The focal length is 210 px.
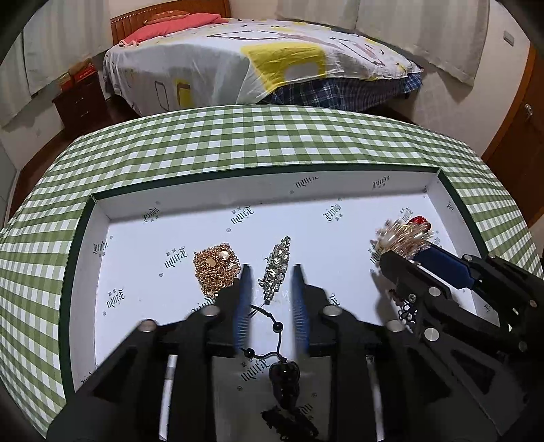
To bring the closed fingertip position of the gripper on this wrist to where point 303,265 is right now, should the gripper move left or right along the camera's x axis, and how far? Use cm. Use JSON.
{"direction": "right", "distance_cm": 2.1}

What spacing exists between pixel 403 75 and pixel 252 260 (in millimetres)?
1210

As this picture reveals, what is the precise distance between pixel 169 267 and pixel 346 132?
274 millimetres

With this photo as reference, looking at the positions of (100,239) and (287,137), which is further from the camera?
(287,137)

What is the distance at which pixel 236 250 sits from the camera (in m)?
0.14

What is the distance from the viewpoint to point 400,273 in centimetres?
9.9

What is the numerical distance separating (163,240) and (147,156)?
14.7 centimetres

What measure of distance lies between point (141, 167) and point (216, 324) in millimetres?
220

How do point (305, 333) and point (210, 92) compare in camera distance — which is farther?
point (210, 92)

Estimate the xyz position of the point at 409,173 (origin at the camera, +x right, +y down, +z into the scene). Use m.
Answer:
(0.127, -0.043, 0.162)

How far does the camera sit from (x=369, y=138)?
0.876 ft

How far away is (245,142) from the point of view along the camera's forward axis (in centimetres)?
23.9

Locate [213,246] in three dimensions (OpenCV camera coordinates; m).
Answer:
(-0.041, 0.019, 0.141)

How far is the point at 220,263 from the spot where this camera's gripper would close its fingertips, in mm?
35

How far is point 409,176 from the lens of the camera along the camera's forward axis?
16.6cm

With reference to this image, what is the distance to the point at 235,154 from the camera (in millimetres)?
223

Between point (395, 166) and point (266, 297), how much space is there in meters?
0.15

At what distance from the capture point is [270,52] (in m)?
0.28

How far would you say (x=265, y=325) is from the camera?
4.50 inches

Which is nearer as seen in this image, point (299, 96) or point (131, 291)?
point (131, 291)

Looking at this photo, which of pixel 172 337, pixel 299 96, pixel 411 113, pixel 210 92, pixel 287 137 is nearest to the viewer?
pixel 172 337

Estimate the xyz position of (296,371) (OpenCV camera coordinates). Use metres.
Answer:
(0.013, 0.081, 0.090)

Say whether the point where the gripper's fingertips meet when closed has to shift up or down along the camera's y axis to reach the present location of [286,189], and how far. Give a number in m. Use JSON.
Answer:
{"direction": "up", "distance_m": 0.057}

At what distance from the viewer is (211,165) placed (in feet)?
0.69

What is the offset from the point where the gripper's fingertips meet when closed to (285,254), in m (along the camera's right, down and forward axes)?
(0.009, -0.011, 0.010)

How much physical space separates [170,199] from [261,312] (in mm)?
104

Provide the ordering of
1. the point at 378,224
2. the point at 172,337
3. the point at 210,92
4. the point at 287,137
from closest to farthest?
the point at 172,337, the point at 378,224, the point at 287,137, the point at 210,92
